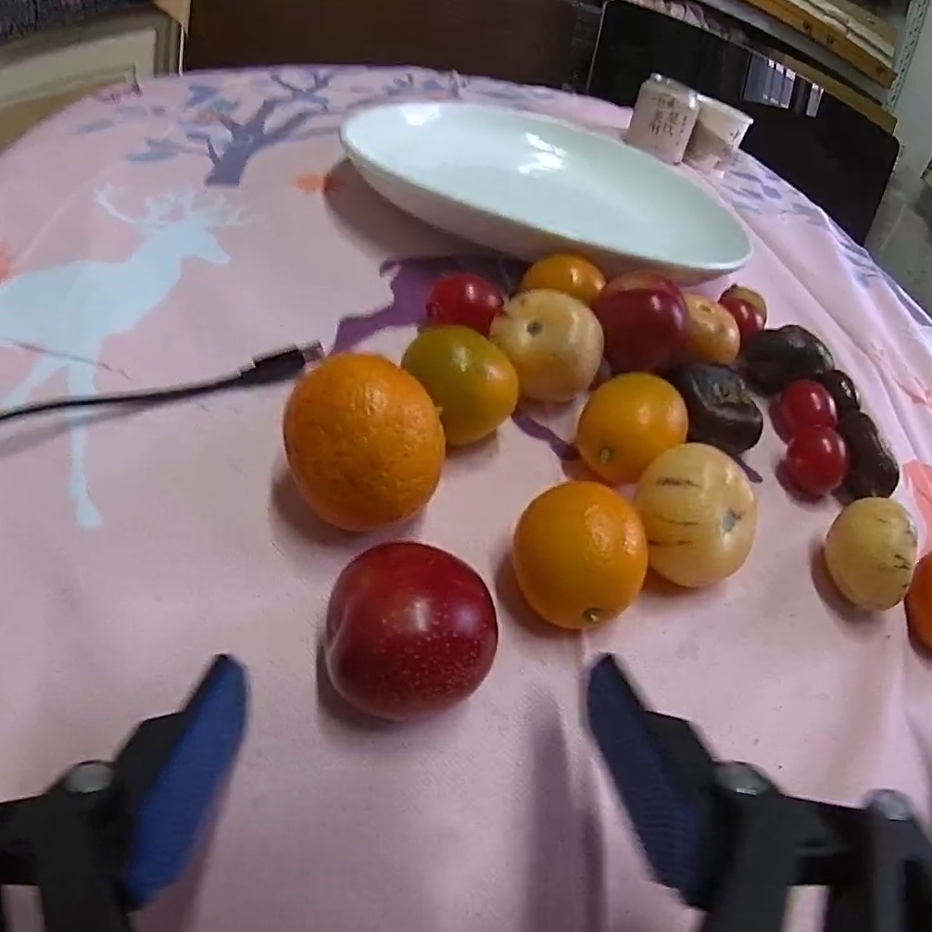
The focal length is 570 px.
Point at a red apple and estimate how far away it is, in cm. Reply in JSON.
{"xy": [409, 619], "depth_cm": 11.0}
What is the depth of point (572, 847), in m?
0.114
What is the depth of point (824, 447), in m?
0.186
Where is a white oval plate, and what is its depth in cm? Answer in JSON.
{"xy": [517, 183], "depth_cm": 32.2}
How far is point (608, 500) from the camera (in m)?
0.139
